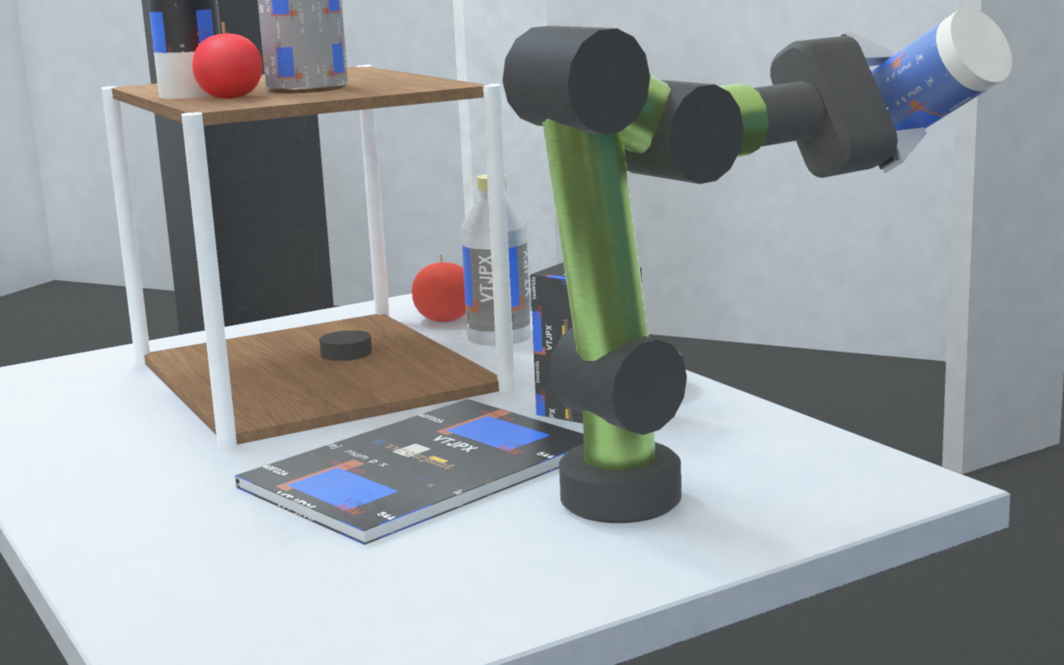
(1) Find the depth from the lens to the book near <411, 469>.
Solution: ~1.11 meters.
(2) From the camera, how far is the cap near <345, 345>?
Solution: ~1.40 meters.
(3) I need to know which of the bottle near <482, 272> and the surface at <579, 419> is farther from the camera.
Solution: The bottle near <482, 272>.
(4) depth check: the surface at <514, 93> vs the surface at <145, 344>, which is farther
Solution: The surface at <145, 344>.
